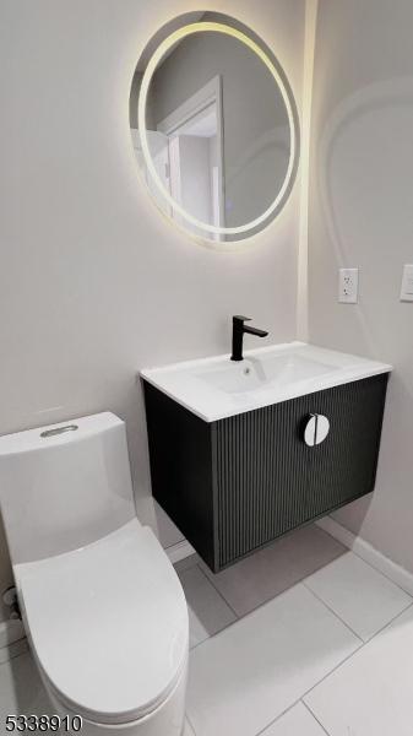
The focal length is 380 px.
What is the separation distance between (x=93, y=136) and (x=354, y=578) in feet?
5.71

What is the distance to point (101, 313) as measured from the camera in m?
1.16

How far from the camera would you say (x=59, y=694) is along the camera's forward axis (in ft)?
2.33

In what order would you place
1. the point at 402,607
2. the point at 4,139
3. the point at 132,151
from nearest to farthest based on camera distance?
the point at 4,139 < the point at 132,151 < the point at 402,607

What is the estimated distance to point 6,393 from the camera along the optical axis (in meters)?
1.07

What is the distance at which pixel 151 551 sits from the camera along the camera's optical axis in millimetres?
1038

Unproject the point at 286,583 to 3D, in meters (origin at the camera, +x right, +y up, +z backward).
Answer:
(0.30, -0.82, -1.43)

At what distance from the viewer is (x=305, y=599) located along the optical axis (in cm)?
136

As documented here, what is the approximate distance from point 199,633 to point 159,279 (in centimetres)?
118

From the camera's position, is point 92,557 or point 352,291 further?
point 352,291

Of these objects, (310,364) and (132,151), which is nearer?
(132,151)

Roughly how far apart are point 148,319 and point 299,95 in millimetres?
999

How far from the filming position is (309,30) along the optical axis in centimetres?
133

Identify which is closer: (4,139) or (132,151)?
(4,139)

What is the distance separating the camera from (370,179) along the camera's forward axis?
1.23 metres

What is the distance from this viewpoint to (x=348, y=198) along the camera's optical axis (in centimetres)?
131

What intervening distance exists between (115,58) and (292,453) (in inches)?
48.5

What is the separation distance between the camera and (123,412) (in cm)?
128

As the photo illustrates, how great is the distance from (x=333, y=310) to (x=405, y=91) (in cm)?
69

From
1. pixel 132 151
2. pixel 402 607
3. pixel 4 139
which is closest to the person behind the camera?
pixel 4 139

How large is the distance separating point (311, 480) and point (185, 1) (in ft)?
4.95

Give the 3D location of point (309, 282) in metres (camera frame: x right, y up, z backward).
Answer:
(0.42, 0.35, -1.53)

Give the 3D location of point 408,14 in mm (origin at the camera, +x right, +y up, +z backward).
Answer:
(560, 980, -1041)
